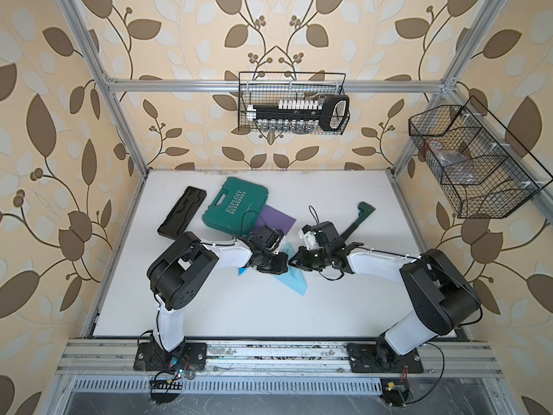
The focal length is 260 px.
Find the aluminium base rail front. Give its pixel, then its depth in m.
(225, 359), 0.756 m
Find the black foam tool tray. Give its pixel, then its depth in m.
(177, 221), 1.037 m
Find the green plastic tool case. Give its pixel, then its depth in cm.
(236, 208), 103.0 cm
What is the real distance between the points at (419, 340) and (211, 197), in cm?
84.4
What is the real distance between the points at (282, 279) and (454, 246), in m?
0.60
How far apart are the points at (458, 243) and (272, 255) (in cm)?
63.1
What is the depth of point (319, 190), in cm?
119.3
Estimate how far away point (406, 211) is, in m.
1.10
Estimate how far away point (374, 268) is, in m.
0.59
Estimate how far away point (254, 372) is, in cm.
72.5
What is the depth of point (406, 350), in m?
0.60
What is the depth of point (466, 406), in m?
0.67
